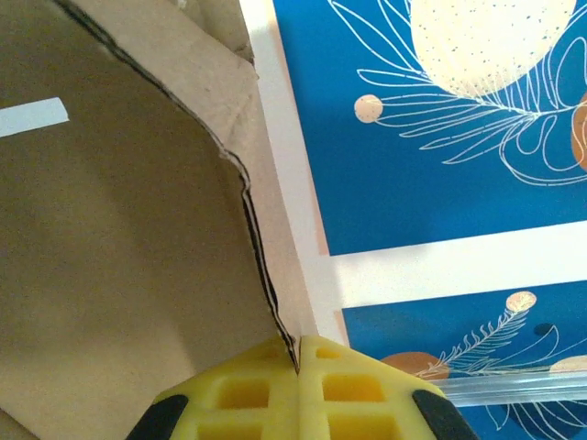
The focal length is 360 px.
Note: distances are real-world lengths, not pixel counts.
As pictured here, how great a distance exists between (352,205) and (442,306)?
0.889 ft

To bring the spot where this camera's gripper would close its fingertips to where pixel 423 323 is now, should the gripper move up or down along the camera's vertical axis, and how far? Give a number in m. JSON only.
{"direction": "down", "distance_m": 0.157}

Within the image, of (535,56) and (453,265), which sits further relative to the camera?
(453,265)

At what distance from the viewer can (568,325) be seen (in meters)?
0.648

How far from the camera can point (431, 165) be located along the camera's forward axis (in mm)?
490

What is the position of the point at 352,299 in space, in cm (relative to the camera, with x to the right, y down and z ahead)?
(10.4, 14.2, 64.1)

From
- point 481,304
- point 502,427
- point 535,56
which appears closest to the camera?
point 535,56

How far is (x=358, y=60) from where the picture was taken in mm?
421

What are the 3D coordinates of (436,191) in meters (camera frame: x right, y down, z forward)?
(0.202, -0.040, 0.512)

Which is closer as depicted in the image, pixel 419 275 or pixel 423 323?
pixel 419 275

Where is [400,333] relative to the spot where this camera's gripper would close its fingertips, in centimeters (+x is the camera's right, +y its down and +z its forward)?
(20.1, 18.1, 59.0)

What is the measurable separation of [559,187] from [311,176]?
345 mm

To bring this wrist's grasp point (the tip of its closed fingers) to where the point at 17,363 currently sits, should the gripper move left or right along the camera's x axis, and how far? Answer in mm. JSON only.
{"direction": "left", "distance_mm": 105}

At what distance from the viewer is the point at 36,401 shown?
13.7cm

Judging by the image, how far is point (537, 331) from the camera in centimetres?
66.1

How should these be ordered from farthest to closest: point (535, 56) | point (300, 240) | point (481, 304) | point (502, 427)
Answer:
point (502, 427) → point (481, 304) → point (300, 240) → point (535, 56)

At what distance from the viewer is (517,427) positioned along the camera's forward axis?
2.254 feet

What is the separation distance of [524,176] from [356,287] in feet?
0.997

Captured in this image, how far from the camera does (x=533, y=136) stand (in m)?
0.460

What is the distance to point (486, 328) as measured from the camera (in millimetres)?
664

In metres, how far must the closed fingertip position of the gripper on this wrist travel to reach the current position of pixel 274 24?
0.403

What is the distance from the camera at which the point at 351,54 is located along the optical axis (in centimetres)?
41.8

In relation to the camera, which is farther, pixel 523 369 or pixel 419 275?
pixel 523 369

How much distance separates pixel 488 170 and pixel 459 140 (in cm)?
6.5

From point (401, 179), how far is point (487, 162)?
11.5 cm

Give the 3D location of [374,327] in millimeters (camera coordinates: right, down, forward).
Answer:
(152, 204, 679)

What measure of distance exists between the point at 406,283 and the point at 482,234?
0.477 ft
